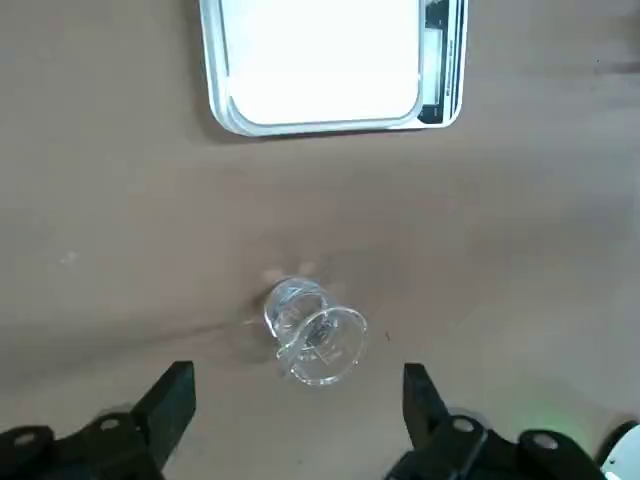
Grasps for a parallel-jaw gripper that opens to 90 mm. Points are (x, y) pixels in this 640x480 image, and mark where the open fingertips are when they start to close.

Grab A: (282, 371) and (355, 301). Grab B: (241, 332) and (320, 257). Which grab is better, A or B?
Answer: A

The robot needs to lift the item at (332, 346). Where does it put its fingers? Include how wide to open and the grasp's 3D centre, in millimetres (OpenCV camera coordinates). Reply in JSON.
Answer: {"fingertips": [[285, 372], [363, 310]], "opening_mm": 74, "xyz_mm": [3, 72, 295]}

